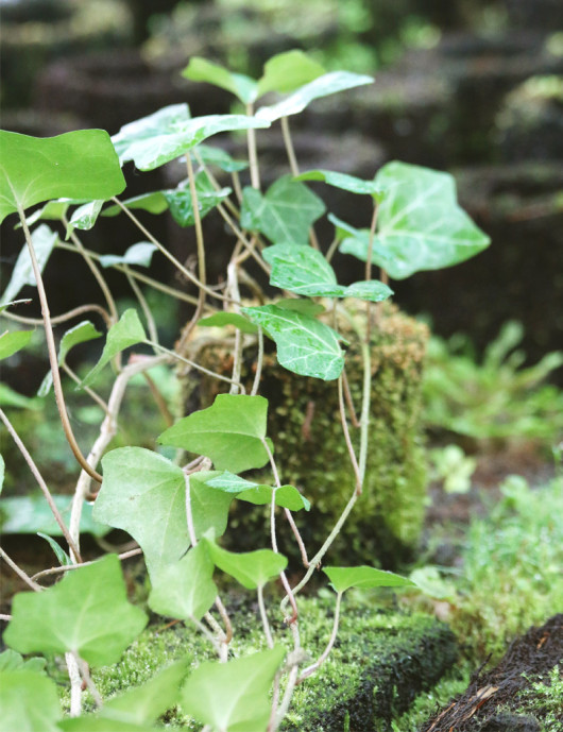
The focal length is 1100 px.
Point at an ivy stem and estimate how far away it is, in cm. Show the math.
Location: (53, 356)
Edge pixels: (15, 197), (98, 481)
Span in the image = sqrt((98 - 15)**2 + (481 - 197)**2) = 296 px
Physical span ~ 11.9 cm
Distance = focal length * physical span / span in the image = 1100 * 11.9 / 296 = 44.2 cm
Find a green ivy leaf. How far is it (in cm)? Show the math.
Location: (172, 134)
Edge pixels: (115, 147), (265, 120)
Span in the image = sqrt((265 - 115)**2 + (147 - 120)**2) = 152 px
Physical span ~ 6.4 cm
Distance = focal length * physical span / span in the image = 1100 * 6.4 / 152 = 46.3 cm
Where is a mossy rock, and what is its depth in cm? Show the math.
Location: (340, 683)
Edge pixels: (63, 699), (455, 658)
Span in the image = sqrt((455 - 63)**2 + (699 - 658)**2) = 394 px
Physical span ~ 17.4 cm
Distance = focal length * physical span / span in the image = 1100 * 17.4 / 394 = 48.6 cm
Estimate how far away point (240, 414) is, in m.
0.44
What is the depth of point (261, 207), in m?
0.55
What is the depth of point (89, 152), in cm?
42.6
